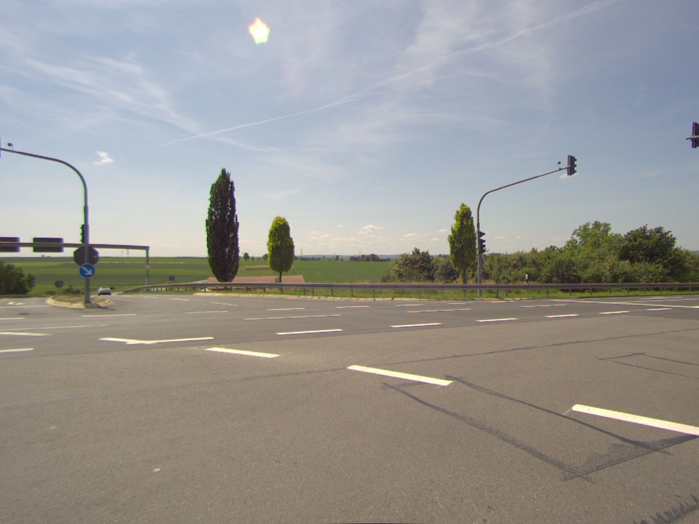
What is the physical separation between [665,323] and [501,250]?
27.2m

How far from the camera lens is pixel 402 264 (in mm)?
40843

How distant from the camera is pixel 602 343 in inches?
315

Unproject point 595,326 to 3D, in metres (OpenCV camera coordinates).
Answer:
(6.06, 1.52, 10.20)

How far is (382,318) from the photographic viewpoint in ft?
41.6

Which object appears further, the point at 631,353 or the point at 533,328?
the point at 533,328

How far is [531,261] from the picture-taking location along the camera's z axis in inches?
1390

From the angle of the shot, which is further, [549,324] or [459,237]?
[459,237]

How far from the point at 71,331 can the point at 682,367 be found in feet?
38.9

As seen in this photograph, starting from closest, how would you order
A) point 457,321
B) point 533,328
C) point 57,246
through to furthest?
point 533,328, point 457,321, point 57,246

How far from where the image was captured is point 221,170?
41.9 meters

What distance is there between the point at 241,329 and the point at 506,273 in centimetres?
2780

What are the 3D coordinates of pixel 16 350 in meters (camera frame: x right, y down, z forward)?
(-5.63, 1.45, 7.69)

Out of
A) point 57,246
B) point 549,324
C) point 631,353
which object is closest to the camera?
point 631,353

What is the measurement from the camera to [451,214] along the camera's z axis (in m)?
29.2

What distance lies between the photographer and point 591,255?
38.8 metres

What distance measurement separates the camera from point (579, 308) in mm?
15853

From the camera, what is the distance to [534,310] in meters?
14.8

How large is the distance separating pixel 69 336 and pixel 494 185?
20.6 m

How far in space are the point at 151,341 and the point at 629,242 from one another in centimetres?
4167

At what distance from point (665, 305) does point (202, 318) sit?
58.4ft

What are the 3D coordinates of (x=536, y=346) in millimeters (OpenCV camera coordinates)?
(3368, 1476, 7542)

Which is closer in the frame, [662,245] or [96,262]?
[96,262]
